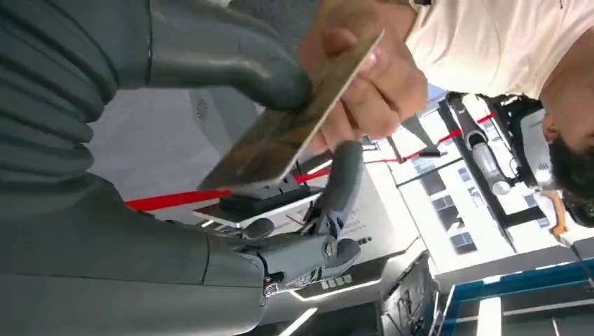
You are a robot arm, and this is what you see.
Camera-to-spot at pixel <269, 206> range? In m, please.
It's about 1.11 m away.
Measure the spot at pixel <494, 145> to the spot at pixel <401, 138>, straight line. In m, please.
Close to 2.28 m.
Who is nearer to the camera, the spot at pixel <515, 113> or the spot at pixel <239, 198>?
The spot at pixel <239, 198> is in front.
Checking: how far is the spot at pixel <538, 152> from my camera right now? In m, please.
Close to 1.52 m.
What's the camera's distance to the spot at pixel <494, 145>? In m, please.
The camera is 1.76 m from the spot at pixel <494, 145>.
